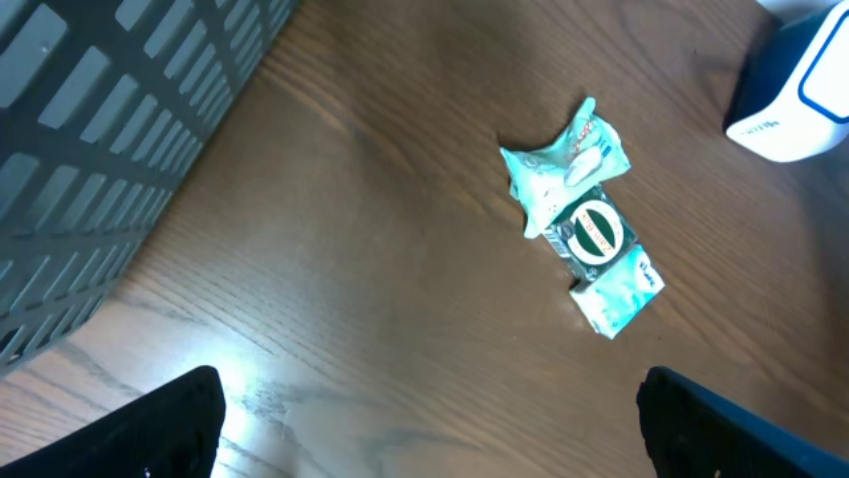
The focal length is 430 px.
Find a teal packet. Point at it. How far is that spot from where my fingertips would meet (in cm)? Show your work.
Where the fingertips would meet: pixel (424, 393), depth ≈ 9.5 cm
Teal packet: pixel (555, 171), depth ≈ 35.1 cm
Forward = object depth − fingertip depth = 35.1 − 9.5 = 25.6 cm
Right of the fingertips ≈ 10.4 cm
Down from the fingertips ≈ -8.9 cm
Distance = √(forward² + right² + down²) = √(25.6² + 10.4² + (-8.9)²) = 29.0 cm
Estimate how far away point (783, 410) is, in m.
0.457
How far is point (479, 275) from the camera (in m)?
0.376
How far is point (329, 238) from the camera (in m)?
0.346
